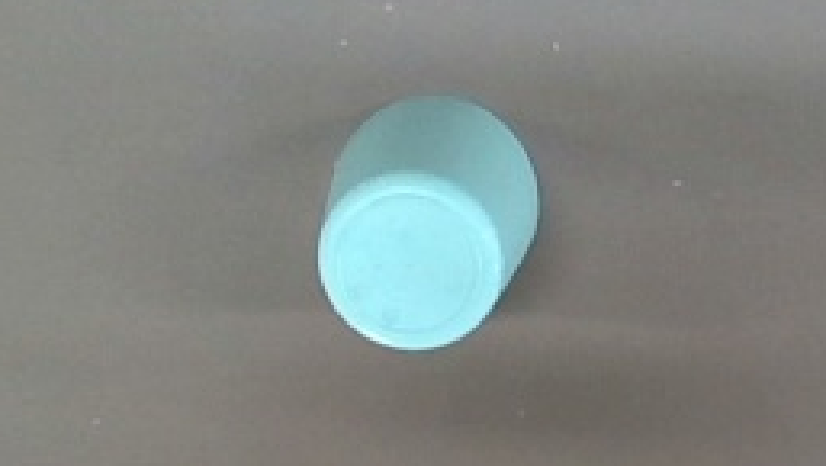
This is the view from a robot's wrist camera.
Measured from the camera, the light blue cup is 36.6 centimeters away.
The span of the light blue cup from edge to edge is 6.1 centimeters.
